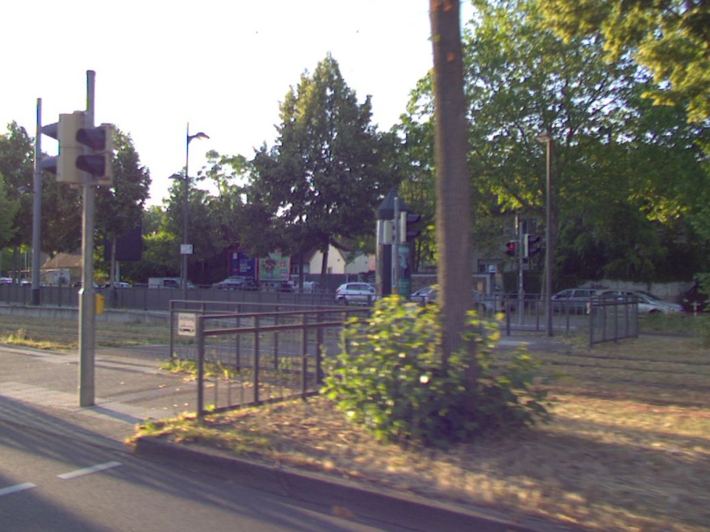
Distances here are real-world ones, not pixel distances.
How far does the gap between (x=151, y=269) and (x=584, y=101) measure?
52.3 m

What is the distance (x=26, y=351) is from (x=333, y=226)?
21189mm

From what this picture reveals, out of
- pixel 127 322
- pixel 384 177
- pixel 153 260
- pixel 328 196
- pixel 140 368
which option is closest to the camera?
pixel 140 368

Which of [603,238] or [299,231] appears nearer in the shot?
[299,231]

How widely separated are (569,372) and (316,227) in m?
28.5

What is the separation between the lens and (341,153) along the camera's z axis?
1278 inches

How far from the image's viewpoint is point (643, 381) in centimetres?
957

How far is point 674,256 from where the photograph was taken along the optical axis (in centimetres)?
4397

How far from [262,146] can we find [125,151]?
11.3m

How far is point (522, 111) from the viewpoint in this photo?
2958cm

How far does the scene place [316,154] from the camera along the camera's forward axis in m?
33.4

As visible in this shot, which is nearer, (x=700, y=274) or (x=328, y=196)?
(x=700, y=274)

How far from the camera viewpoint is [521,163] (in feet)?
108

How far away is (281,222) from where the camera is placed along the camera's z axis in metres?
37.6

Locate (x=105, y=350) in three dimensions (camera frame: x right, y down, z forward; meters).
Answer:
(-4.66, 1.53, 13.07)

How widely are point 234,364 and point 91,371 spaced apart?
6.76 ft

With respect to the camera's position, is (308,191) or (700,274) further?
(308,191)

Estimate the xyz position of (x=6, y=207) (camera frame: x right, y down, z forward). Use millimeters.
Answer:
(-15948, -2605, 31527)

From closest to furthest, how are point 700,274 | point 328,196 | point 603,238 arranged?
1. point 700,274
2. point 328,196
3. point 603,238

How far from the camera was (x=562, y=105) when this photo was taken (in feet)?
96.1

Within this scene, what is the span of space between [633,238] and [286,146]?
70.1 ft

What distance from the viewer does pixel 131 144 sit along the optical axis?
26.6 meters

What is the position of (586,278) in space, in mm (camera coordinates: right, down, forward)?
(13938, 746, 46003)
